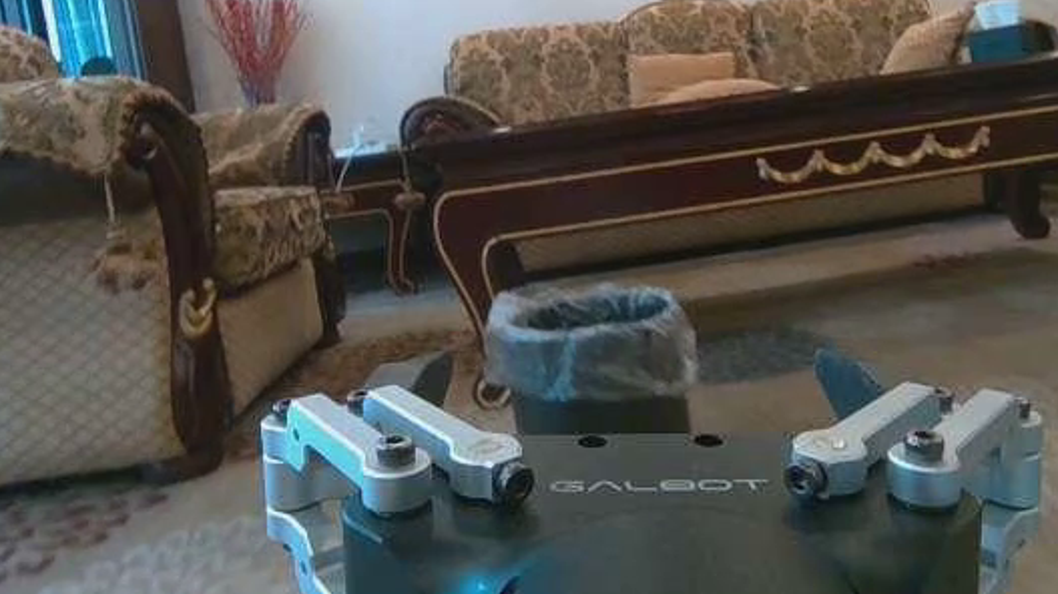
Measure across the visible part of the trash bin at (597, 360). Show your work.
True size ≈ 24.9 cm
Edge pixels: (488, 360), (695, 360)
Size in pixels = 695 - 488 = 207 px
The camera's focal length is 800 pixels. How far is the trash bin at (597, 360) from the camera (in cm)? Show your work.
Depth = focal length × true size / size in pixels = 800 × 24.9 / 207 = 96.2 cm
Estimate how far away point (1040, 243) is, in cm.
221.0
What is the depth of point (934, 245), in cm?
238.7
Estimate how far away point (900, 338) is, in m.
1.55
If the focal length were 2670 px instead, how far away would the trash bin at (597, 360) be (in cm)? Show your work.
Depth = focal length × true size / size in pixels = 2670 × 24.9 / 207 = 321.2 cm
